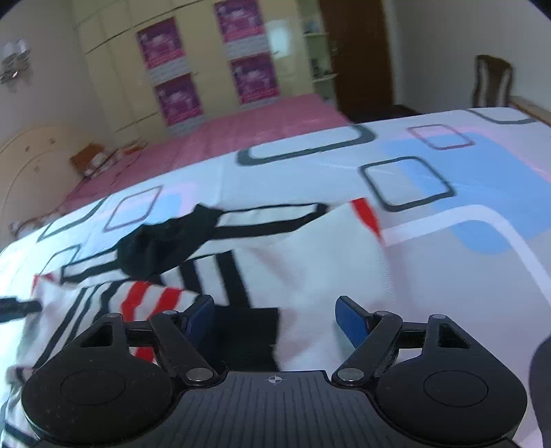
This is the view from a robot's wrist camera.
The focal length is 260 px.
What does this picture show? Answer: A striped piece of fabric or clothing lies on a pale surface in a room, with black gripper fingers in the foreground.
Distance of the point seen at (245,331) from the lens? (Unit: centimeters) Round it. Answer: 17
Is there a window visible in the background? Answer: Yes, there is.
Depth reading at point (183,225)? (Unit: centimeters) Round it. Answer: 30
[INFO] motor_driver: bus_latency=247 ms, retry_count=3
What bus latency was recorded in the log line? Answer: 247 ms
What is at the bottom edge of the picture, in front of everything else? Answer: It is a pair of black gripper fingers.
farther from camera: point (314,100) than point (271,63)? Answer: no
